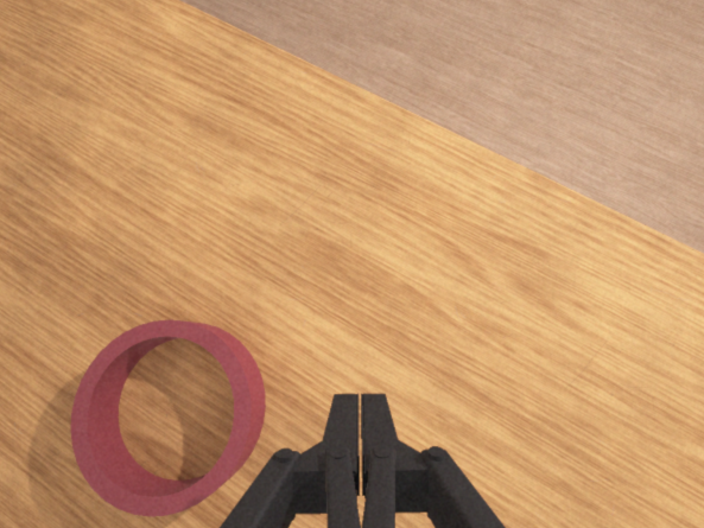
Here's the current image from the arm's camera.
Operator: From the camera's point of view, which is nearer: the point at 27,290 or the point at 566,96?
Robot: The point at 27,290.
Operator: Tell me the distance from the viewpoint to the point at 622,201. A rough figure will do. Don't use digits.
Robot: Eight hundred ninety-six millimetres.
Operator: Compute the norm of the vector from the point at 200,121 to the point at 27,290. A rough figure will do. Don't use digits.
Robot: One hundred forty-eight millimetres.
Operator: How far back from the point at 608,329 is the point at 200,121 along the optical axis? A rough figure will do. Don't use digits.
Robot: Forty-six millimetres.
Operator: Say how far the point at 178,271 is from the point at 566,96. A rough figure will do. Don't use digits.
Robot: One thousand thirty-seven millimetres.
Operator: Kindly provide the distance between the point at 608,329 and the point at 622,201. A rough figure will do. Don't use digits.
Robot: Eight hundred fifty-two millimetres.
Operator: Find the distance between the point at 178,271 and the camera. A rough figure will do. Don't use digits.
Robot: Two hundred forty-one millimetres.
